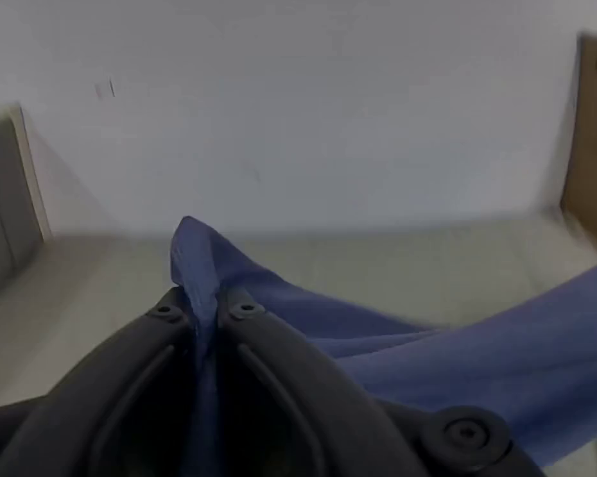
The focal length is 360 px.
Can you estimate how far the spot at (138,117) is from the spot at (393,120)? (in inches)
23.7 inches
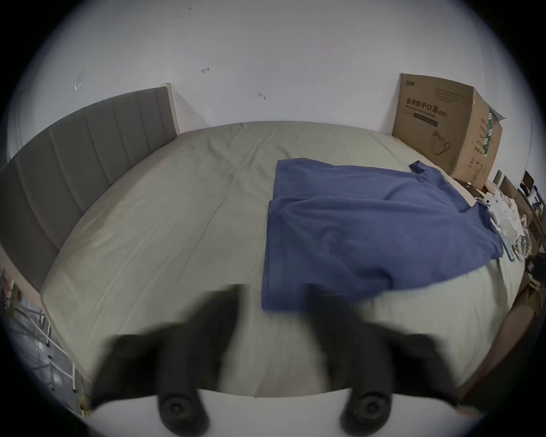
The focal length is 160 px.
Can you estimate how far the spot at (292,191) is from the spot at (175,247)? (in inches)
8.6 inches
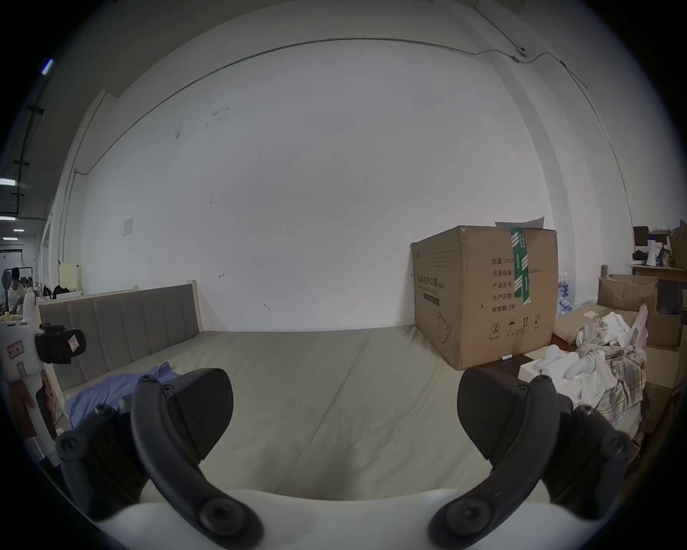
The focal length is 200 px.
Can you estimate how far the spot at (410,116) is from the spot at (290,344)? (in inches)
67.2 inches
